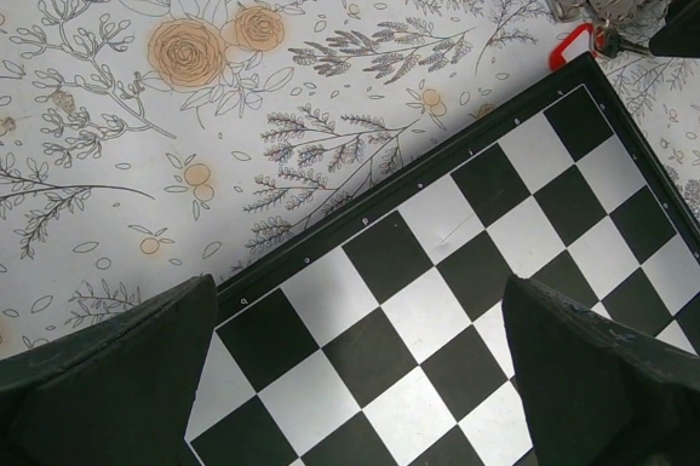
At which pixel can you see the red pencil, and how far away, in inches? This image doesn't seem to have a red pencil in it.
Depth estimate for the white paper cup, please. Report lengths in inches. I don't see any white paper cup in this image.
